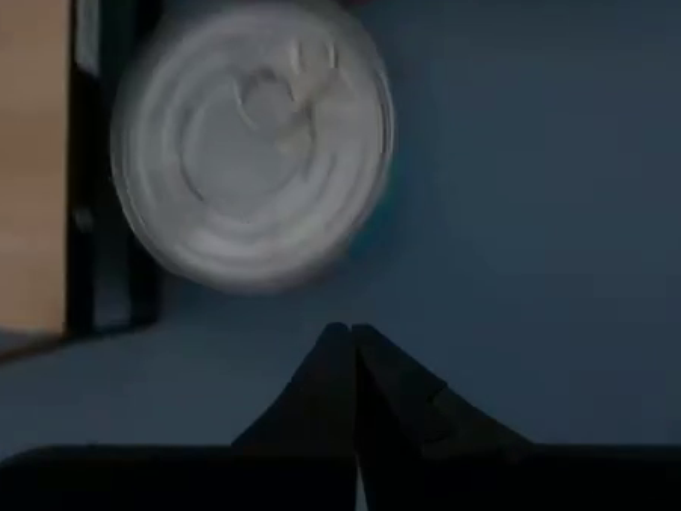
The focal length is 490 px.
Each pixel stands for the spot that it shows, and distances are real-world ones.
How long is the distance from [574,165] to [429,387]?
4.18 inches

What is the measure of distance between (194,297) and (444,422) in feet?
0.427

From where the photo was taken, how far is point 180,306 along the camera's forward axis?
17.7 centimetres

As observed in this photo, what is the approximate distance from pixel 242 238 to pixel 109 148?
0.183 ft

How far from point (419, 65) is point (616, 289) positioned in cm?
9.1

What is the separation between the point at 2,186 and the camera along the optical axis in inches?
5.53

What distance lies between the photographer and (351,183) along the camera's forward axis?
0.130 meters

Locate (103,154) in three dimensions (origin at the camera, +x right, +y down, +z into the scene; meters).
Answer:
(-0.074, -0.031, 0.149)

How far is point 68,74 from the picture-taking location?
0.449 ft

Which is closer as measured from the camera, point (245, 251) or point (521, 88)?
point (245, 251)

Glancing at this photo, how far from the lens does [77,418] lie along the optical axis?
0.186 meters

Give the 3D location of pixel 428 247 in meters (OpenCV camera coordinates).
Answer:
(0.028, -0.003, 0.160)

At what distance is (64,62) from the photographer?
13.7cm

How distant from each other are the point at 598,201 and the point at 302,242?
89 mm

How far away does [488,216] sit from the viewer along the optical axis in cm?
15.6

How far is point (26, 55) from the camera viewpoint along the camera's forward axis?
139 millimetres

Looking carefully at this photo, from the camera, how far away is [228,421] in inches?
6.81

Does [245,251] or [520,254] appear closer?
[245,251]

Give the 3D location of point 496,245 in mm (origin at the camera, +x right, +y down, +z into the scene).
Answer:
(48, -3, 156)
